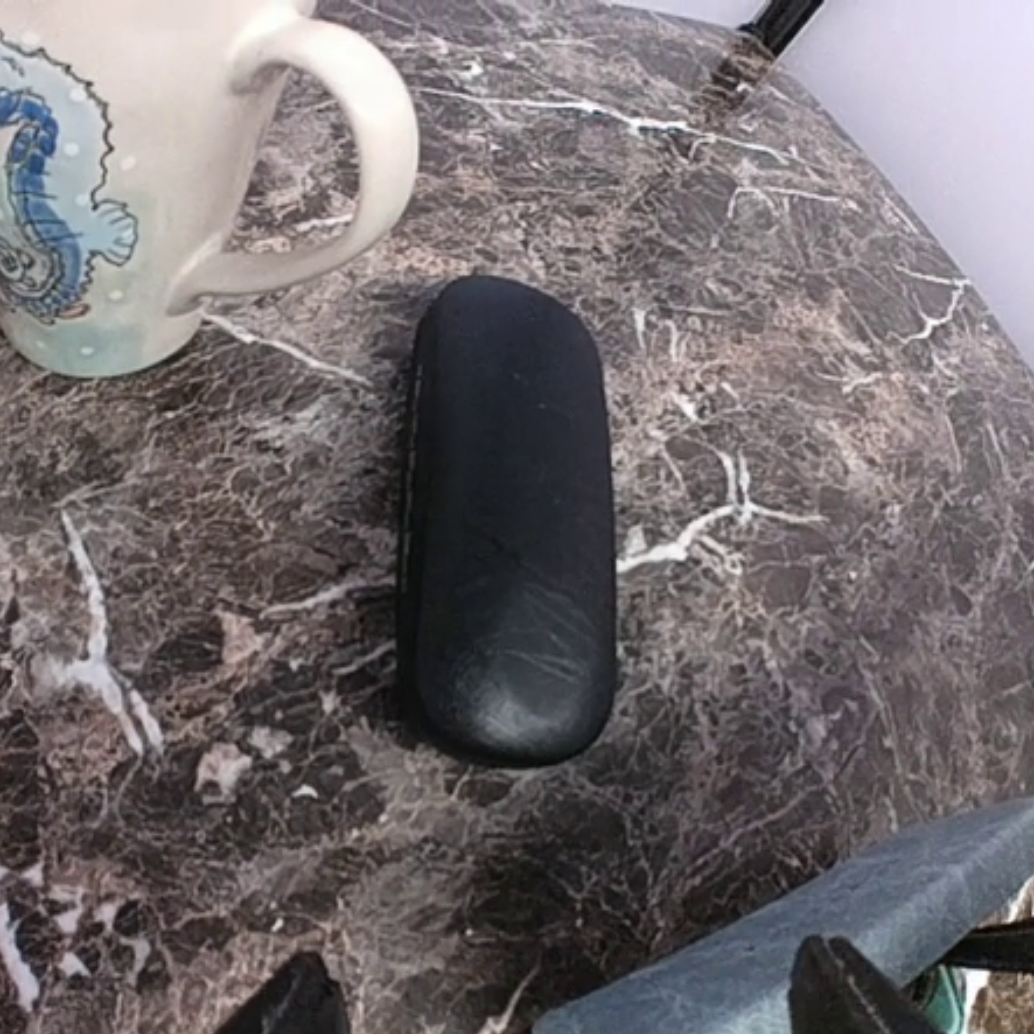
Question: width check, the black oblong case vs 10cm: is it wider
Format: JSON
Answer: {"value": false}

Question: Camera-to-black oblong case range? In cm, please. Format: JSON
Answer: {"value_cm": 21.2}

